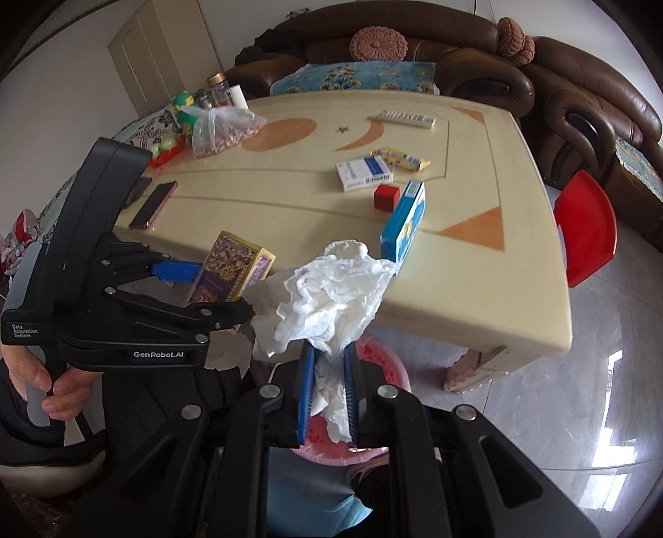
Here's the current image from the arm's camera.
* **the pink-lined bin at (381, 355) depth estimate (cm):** 46.5
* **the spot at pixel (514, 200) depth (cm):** 33.3
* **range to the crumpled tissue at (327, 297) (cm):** 11.0
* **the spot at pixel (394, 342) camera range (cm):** 71.8
